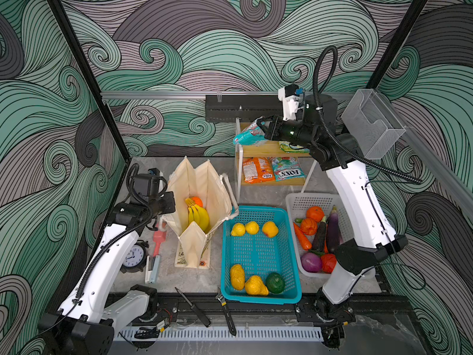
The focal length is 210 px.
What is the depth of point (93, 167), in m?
0.959
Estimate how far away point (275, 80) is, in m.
0.936
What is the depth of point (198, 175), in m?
0.840
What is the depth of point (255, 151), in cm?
78.8
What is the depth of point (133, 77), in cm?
92.2
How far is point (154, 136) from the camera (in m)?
1.154
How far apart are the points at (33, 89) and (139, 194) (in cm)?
48.4
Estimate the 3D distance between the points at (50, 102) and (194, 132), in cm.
61.5
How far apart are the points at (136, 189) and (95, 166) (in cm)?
55.2
